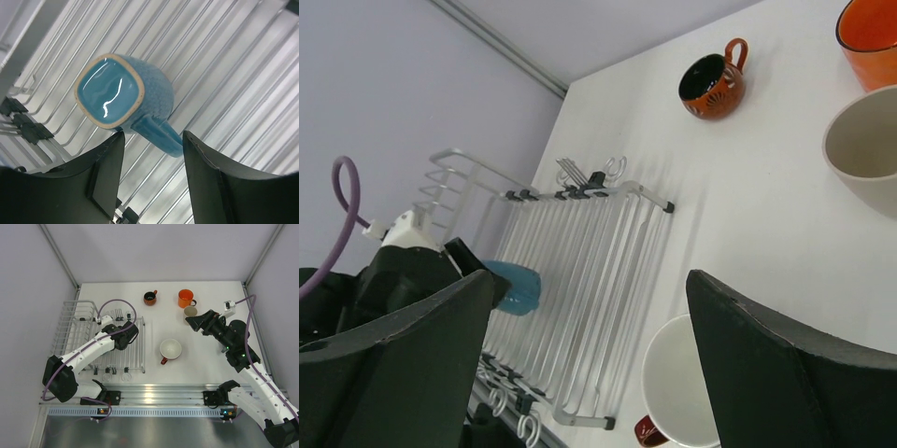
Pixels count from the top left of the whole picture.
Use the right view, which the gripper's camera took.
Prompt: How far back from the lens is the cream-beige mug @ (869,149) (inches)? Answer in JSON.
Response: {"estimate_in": 12.1}

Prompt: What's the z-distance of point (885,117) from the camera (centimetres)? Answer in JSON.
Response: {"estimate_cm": 28.6}

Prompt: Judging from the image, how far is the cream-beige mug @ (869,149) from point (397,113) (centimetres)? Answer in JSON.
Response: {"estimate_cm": 79.1}

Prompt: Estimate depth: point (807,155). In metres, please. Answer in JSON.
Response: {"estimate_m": 0.403}

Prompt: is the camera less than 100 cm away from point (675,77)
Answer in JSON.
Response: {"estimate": true}

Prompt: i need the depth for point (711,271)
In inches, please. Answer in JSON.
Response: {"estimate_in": 17.2}

